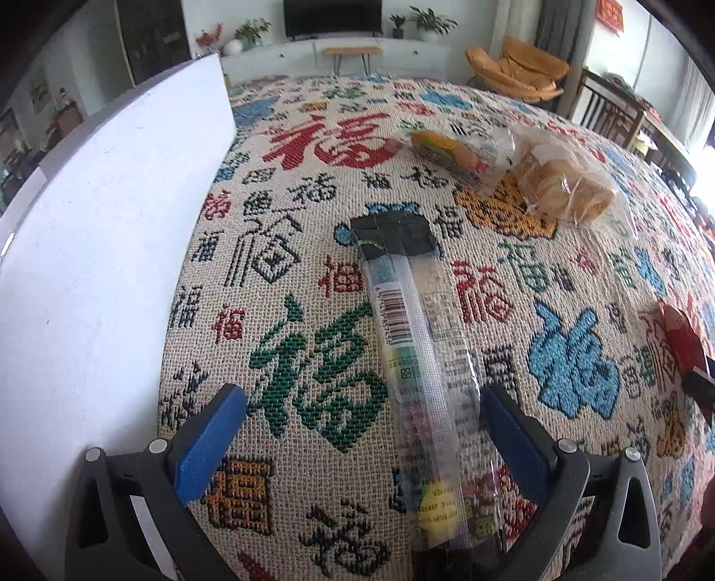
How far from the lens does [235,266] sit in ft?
0.467

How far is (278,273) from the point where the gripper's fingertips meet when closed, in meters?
0.069

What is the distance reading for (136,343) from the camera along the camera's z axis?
9.3cm

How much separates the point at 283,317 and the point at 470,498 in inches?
4.63

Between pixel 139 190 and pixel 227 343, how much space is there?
9.0cm

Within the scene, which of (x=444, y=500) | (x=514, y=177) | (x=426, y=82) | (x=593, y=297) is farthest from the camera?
(x=426, y=82)

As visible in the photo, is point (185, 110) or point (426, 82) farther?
point (426, 82)

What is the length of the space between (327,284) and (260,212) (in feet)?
0.244

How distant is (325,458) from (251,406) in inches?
1.52

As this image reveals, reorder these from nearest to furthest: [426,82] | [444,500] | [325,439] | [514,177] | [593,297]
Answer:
[444,500], [325,439], [593,297], [514,177], [426,82]

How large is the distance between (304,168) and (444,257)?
0.124 m

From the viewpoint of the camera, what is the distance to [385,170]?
185mm

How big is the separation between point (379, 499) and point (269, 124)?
1.066 feet

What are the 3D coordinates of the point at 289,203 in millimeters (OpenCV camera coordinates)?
(-47, -67, 166)

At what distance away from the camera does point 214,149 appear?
0.577 ft

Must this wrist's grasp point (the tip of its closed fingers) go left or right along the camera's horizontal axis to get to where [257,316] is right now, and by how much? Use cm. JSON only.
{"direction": "left", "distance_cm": 5.1}

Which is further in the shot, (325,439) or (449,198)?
(449,198)

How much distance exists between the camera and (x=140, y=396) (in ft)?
0.293

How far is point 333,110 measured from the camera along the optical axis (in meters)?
0.249

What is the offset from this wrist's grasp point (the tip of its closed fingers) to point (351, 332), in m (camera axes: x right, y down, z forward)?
(-0.004, -0.023, -0.006)

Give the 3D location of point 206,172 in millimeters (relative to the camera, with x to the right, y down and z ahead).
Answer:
(-118, -103, 167)

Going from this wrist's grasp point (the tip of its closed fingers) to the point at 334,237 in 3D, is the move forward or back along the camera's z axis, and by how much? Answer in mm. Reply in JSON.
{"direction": "forward", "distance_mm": 22}

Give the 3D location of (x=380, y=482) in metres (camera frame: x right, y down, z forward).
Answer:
(0.008, 0.069, 0.093)

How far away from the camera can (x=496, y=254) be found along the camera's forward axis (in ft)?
0.491

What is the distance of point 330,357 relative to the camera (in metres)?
0.119

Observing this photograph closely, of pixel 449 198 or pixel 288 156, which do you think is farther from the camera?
pixel 288 156

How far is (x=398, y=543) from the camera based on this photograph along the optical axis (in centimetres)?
7.9
